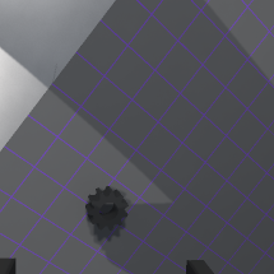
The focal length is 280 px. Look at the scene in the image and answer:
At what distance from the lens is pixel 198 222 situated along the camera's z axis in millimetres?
273

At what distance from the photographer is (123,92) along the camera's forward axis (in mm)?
224

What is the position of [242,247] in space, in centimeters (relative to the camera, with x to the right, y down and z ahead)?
(9.8, 10.7, 29.8)

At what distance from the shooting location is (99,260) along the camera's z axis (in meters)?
0.244

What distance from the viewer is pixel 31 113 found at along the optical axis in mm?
200

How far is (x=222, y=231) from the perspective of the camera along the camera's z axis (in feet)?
0.936

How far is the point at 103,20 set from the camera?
0.209 m

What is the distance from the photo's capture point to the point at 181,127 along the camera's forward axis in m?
0.249

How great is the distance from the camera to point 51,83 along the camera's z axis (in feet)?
0.664

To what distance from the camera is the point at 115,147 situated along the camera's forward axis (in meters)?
0.230
